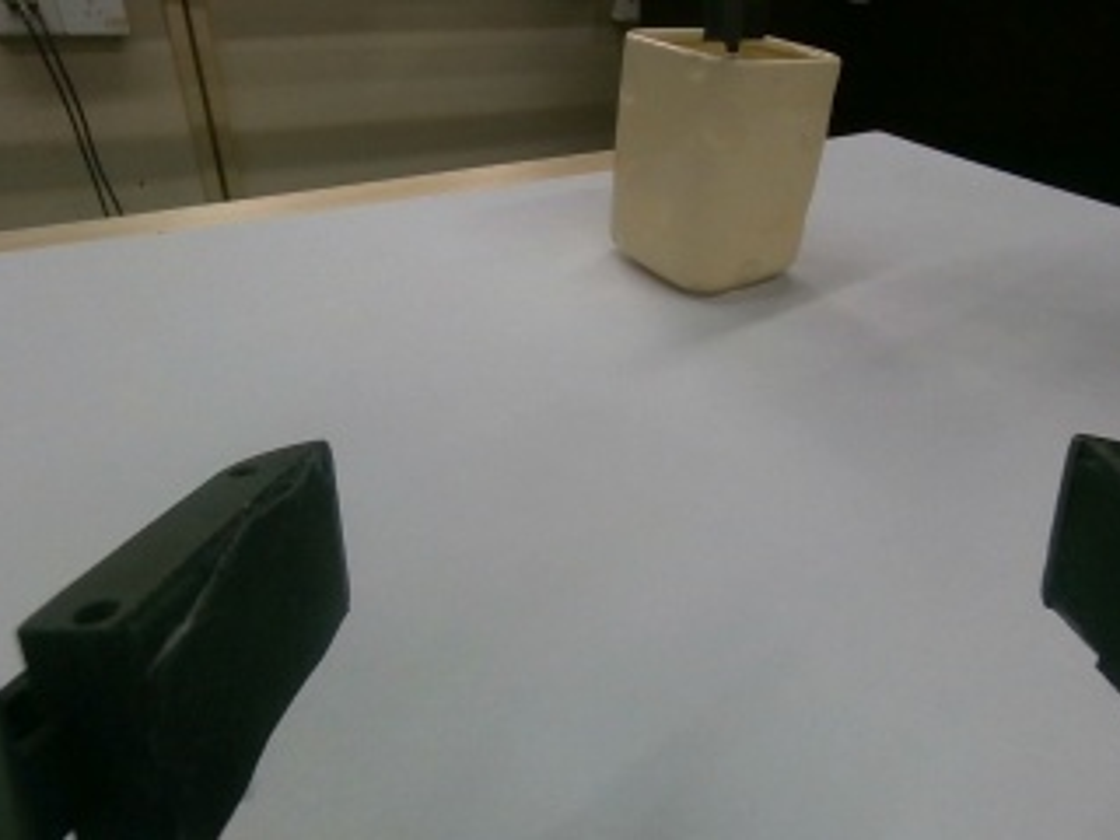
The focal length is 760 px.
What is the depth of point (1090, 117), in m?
0.96
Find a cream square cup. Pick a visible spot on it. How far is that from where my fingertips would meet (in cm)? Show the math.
Where the fingertips would meet: pixel (690, 464), depth ≈ 11.2 cm
Cream square cup: pixel (726, 113), depth ≈ 31.9 cm
Ahead = object depth - fingertip depth = 31.9 - 11.2 = 20.7 cm
Right of the fingertips ≈ 3.5 cm
Down from the fingertips ≈ -13.6 cm
Total distance = √(ahead² + right² + down²) = √(20.7² + 3.5² + (-13.6)²) = 25.0 cm
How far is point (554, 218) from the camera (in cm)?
44.7
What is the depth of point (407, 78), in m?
1.50
